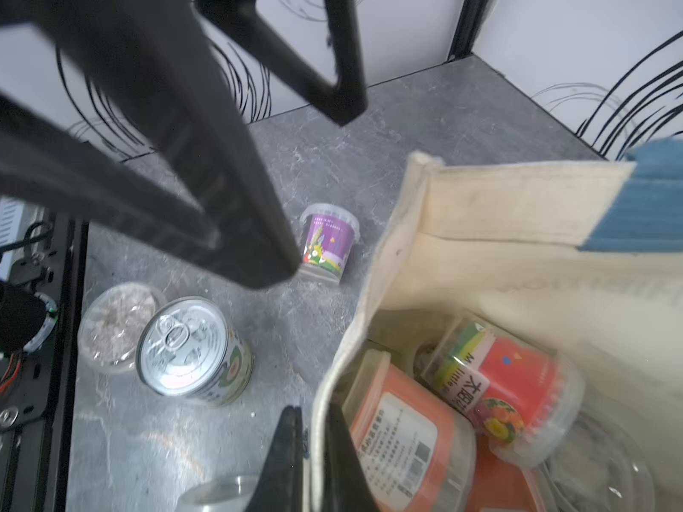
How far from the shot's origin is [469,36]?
59.2 centimetres

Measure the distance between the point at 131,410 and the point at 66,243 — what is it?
240mm

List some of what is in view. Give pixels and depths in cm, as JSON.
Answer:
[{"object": "can", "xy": [181, 342], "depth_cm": 21.9}]

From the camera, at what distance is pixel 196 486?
0.236 metres

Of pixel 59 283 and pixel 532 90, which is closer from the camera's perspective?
pixel 59 283

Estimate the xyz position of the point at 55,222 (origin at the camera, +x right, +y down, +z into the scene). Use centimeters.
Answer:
(-40.6, -4.5, 36.1)

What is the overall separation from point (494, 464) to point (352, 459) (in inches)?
6.22

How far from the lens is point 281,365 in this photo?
29.0 cm

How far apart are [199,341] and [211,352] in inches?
0.56

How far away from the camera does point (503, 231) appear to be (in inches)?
4.69

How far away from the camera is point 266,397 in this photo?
0.902 feet

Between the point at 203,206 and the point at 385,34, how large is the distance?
0.630m

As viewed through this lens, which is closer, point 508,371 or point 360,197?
point 508,371

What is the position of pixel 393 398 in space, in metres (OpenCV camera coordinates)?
(0.026, 0.068, 0.152)

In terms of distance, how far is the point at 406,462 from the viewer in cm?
13.8

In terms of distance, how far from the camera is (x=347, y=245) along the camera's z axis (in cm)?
30.9

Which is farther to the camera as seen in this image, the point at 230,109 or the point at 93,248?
the point at 93,248

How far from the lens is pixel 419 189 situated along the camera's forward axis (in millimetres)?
104
